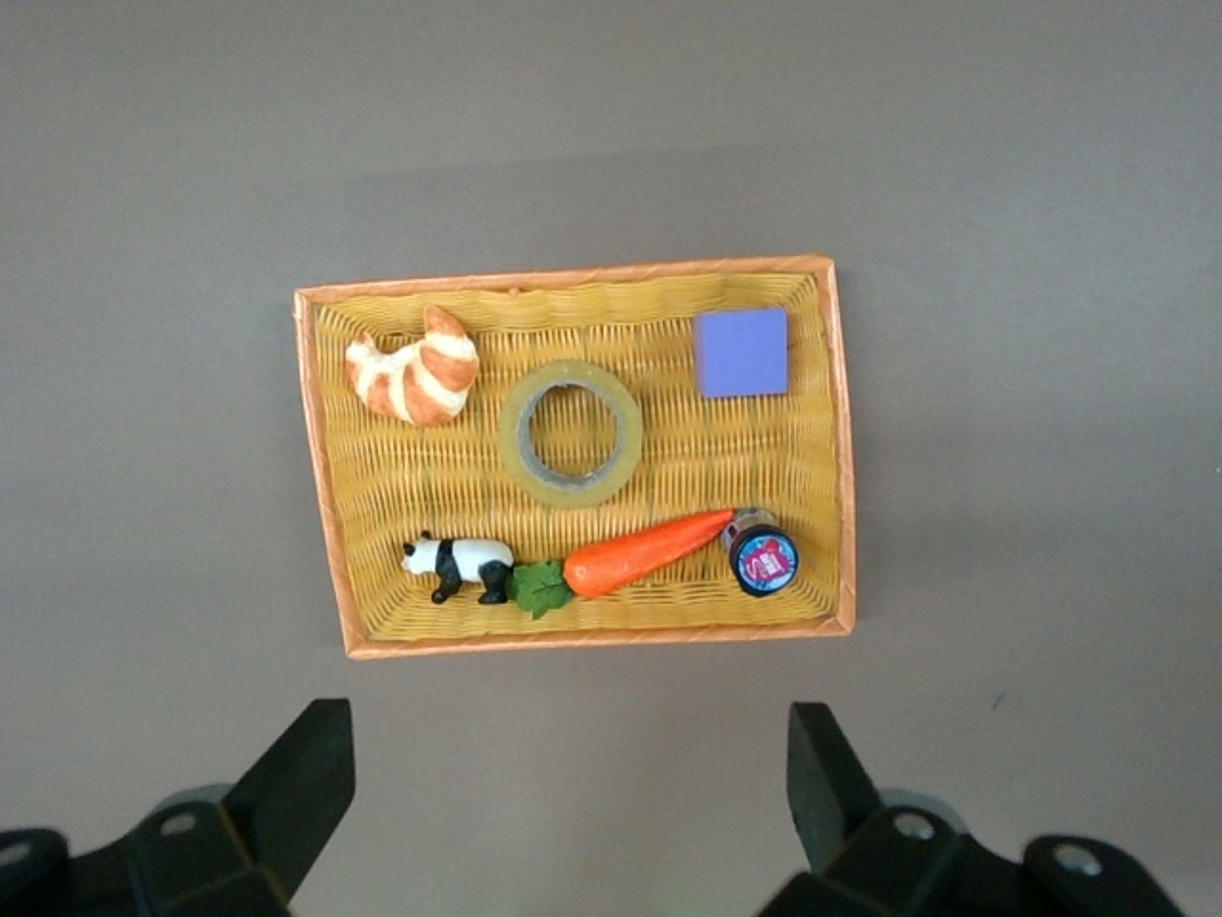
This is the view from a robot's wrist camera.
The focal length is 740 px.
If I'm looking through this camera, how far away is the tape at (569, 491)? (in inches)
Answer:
Estimated at 22.5 inches.
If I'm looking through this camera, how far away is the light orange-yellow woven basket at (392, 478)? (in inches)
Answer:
Estimated at 24.1 inches.
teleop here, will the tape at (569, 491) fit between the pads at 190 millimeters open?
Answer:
Yes
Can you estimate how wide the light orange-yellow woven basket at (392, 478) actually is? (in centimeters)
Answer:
Best guess: 28.1 centimeters.
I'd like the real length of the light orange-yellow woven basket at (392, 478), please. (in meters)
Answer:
Maybe 0.397 meters.
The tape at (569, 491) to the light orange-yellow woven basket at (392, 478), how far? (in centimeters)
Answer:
About 15.5 centimeters apart.
